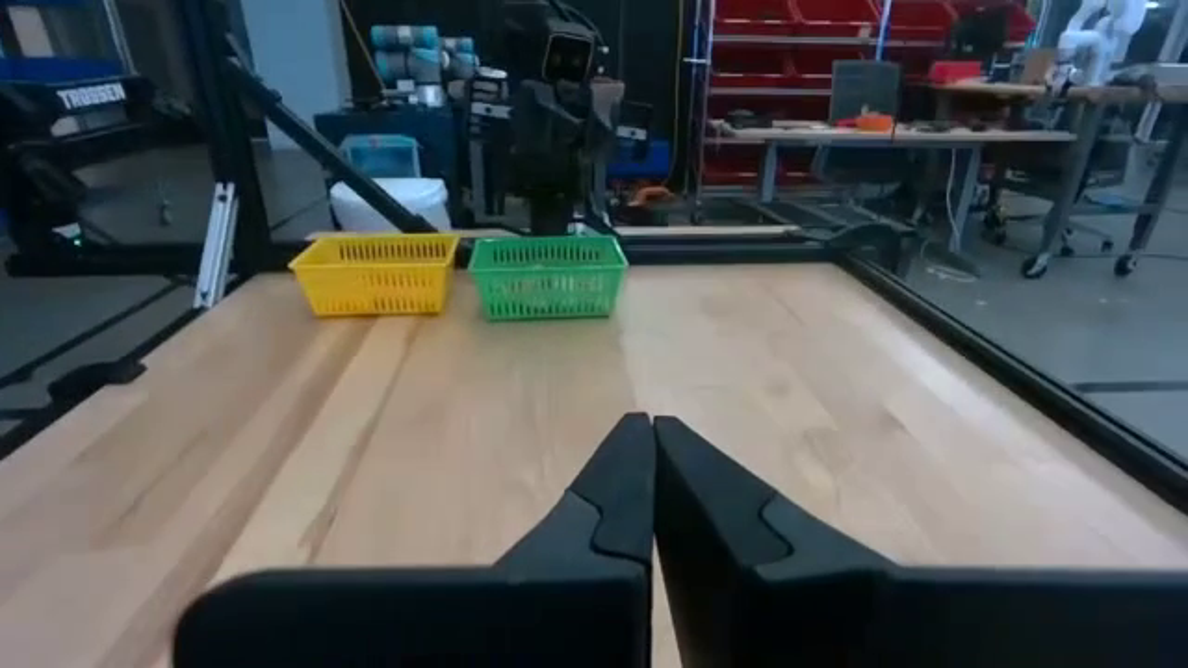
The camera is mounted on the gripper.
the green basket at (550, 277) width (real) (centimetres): 14
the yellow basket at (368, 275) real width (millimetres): 142
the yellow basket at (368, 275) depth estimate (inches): 22
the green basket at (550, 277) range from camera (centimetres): 57
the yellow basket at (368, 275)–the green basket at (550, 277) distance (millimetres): 172
